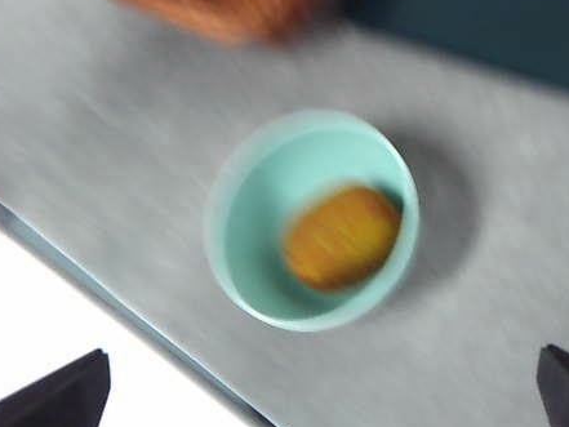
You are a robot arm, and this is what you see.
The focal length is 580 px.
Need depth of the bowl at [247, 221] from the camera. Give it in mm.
349
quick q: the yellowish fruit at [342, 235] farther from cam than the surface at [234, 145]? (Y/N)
N
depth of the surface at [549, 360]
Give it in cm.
11
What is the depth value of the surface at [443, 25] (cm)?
37
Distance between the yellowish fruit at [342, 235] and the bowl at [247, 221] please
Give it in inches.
3
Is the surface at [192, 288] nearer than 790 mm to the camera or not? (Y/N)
Y
